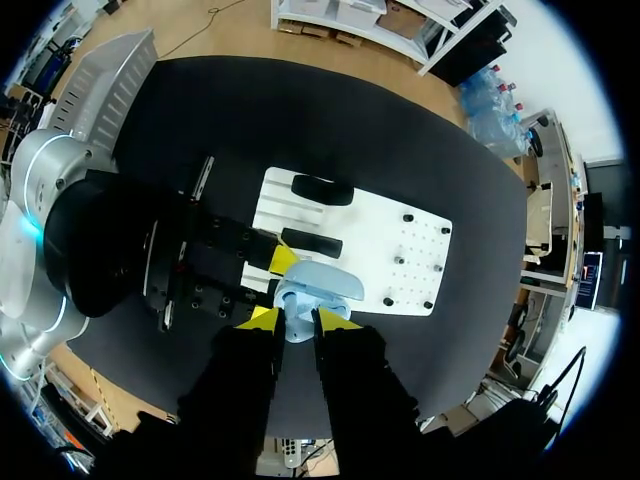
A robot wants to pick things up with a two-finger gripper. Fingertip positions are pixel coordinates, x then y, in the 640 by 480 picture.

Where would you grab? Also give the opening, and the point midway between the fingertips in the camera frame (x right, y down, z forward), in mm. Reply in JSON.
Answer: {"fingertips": [[314, 212], [323, 173]], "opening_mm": 49, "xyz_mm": [14, -48, 247]}

